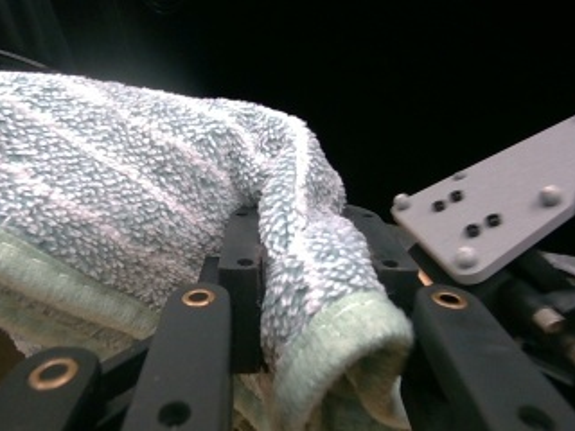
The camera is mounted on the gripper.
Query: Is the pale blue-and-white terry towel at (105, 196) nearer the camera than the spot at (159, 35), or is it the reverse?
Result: the pale blue-and-white terry towel at (105, 196)
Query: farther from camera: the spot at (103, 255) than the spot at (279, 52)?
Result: nope
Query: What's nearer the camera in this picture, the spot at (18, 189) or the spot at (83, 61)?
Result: the spot at (18, 189)
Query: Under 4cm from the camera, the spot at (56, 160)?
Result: nope
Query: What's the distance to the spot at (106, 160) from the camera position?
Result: 9.9cm
